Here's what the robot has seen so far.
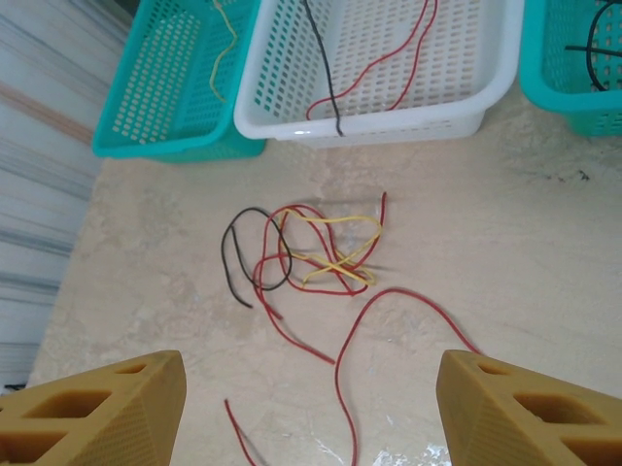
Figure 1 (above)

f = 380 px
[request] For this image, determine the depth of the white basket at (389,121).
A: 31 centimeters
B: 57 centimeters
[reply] A: 31 centimeters
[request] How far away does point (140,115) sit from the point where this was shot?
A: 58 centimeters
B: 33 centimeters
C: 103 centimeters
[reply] A: 58 centimeters
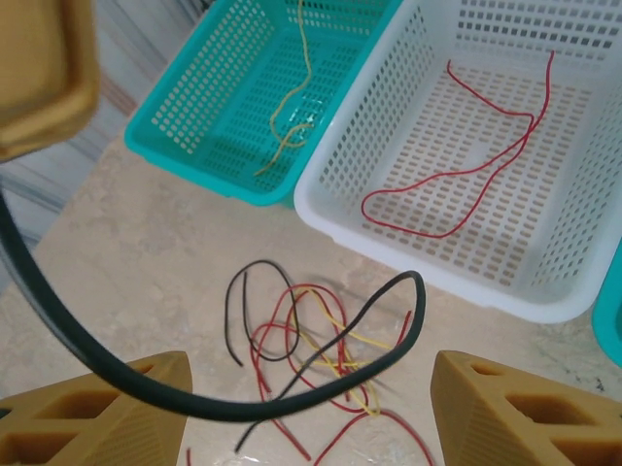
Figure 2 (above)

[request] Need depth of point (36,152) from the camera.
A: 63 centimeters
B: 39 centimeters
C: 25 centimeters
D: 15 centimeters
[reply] A: 63 centimeters
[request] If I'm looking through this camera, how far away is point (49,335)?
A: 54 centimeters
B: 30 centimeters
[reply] A: 54 centimeters
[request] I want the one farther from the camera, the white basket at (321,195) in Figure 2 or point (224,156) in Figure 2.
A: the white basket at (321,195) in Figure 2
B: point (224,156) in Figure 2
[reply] B: point (224,156) in Figure 2
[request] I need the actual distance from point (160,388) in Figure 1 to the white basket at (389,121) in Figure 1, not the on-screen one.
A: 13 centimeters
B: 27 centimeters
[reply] B: 27 centimeters
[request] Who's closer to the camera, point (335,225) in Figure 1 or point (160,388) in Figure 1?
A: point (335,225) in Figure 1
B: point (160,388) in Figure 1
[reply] B: point (160,388) in Figure 1
